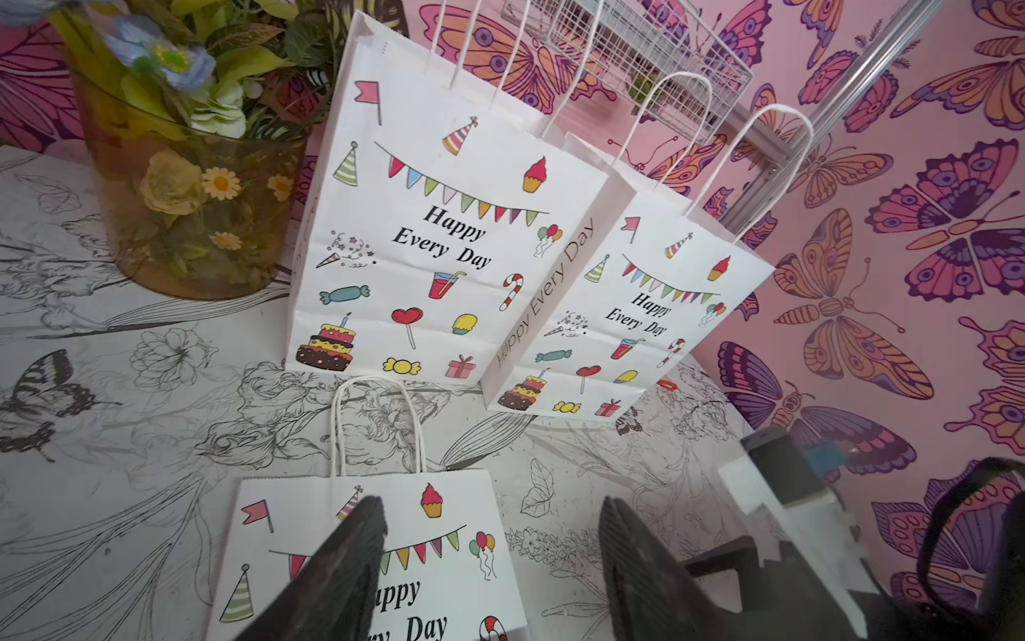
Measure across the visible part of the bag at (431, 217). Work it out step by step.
True size ~ 20.7 cm
Opposite edges: (312, 188), (560, 249)
Size in the image = sqrt((560 - 312)**2 + (249 - 188)**2) = 255 px
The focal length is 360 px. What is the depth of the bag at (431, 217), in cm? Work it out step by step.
Depth = focal length * true size / size in the image = 360 * 20.7 / 255 = 29.2 cm
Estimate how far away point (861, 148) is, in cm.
65.2
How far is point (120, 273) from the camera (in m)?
0.34
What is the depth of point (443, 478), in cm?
33.4
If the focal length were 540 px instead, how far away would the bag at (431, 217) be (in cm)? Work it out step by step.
Depth = focal length * true size / size in the image = 540 * 20.7 / 255 = 43.8 cm
